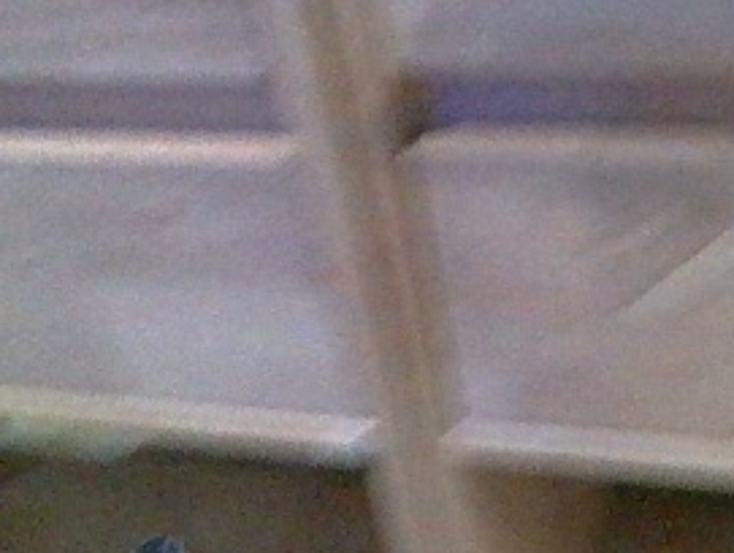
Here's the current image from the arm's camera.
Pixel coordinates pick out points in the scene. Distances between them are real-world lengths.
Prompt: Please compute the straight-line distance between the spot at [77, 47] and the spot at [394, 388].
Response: 18.7 centimetres.

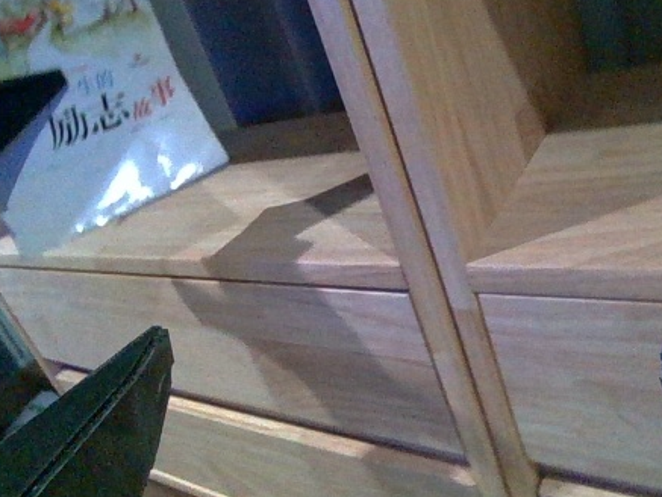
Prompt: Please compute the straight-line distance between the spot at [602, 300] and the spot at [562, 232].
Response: 4.8 centimetres.

